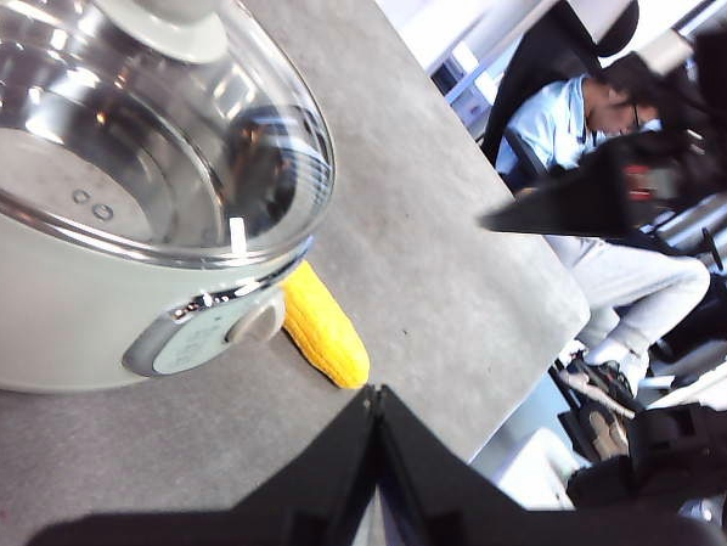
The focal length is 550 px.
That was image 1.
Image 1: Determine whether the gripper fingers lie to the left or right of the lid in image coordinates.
right

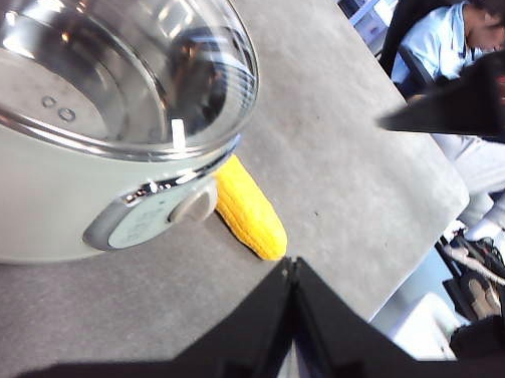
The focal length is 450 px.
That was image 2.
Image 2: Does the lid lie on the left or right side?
left

